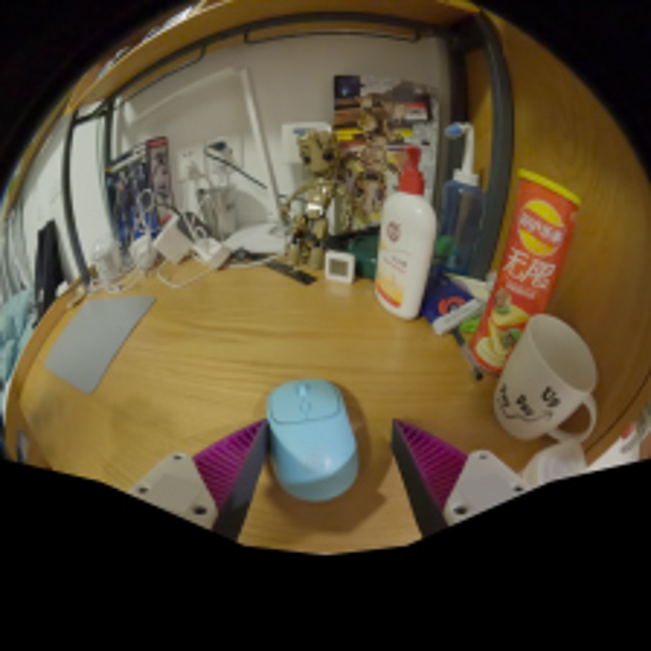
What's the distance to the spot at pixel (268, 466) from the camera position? It's about 17.5 cm away.
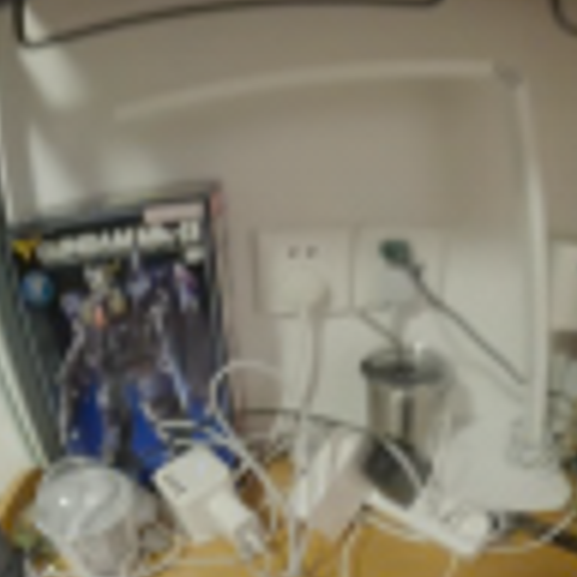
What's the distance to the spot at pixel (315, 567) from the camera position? It's about 41.6 cm away.
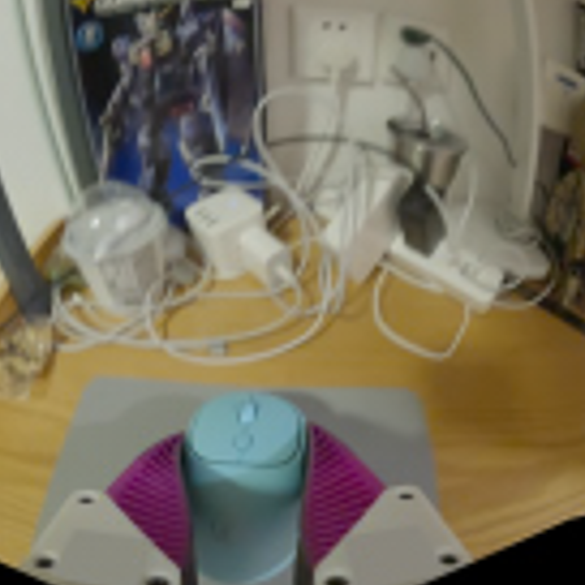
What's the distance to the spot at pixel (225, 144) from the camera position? It's about 34.7 cm away.
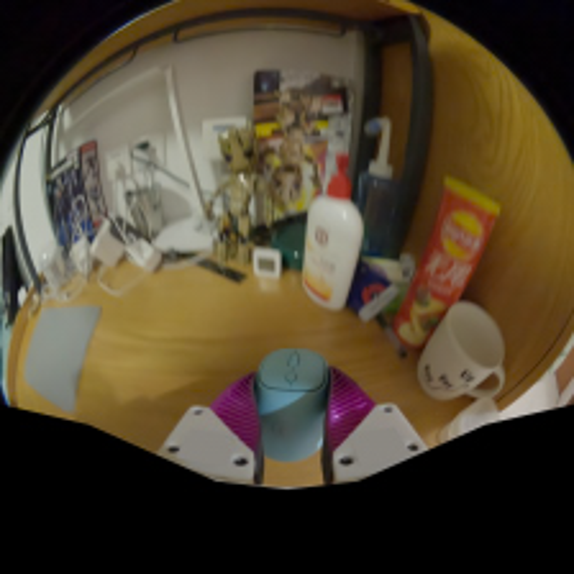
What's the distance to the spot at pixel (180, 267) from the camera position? It's about 37.9 cm away.
